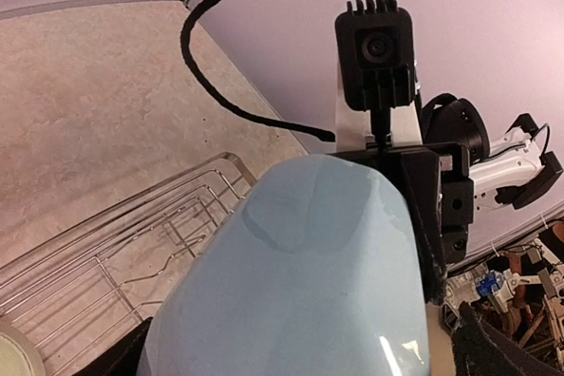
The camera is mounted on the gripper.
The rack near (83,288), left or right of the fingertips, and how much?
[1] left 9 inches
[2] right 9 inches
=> 1
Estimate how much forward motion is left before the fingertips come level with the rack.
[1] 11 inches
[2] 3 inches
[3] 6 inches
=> 3
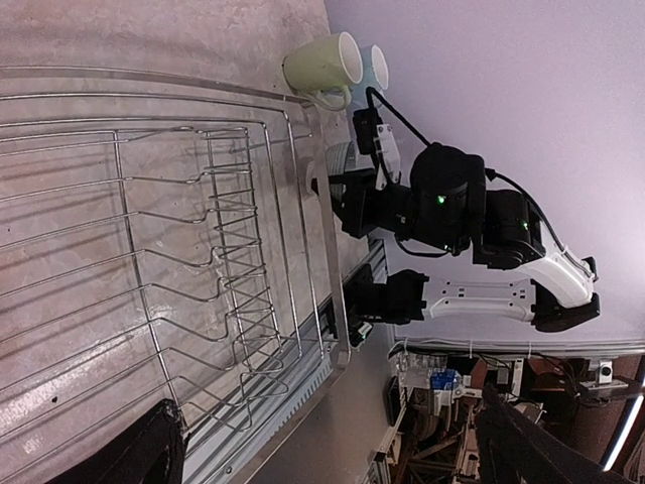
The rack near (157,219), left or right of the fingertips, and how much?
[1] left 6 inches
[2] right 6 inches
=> 1
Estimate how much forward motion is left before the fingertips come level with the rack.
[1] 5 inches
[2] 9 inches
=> 2
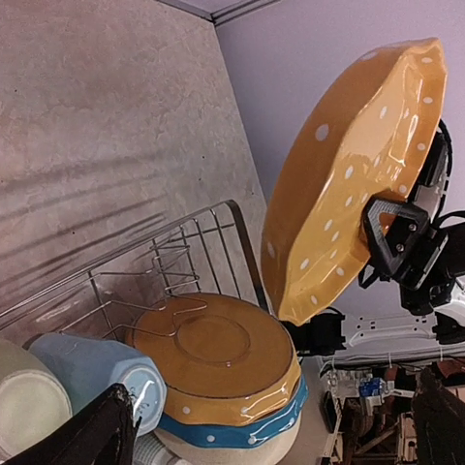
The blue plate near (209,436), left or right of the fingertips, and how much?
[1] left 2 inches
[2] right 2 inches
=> 1
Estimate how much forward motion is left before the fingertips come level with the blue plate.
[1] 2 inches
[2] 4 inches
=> 2
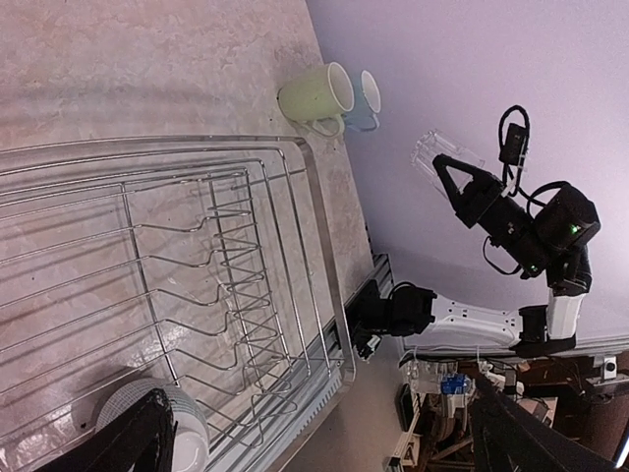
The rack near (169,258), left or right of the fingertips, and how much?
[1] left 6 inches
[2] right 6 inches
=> 1
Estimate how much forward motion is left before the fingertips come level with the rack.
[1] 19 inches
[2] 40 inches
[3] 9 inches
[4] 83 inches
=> 3
